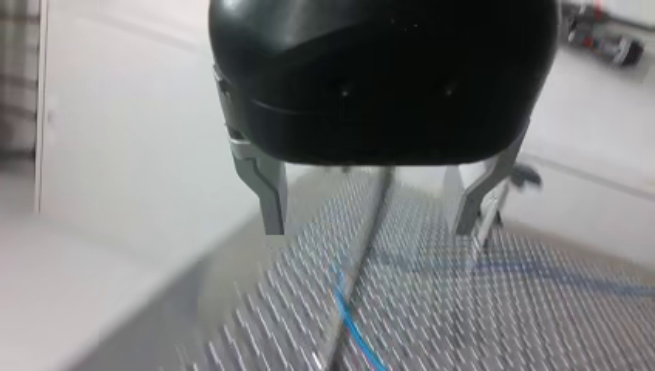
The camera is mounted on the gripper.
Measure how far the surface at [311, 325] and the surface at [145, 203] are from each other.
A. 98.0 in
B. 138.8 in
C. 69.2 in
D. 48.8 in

D

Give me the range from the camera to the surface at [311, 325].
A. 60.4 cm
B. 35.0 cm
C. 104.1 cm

B

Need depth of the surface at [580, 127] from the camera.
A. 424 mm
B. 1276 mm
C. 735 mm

B

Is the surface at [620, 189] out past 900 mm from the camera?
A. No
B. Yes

B

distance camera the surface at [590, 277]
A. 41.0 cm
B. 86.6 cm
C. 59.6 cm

C

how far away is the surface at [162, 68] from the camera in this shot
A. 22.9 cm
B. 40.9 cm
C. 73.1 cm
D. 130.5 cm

D

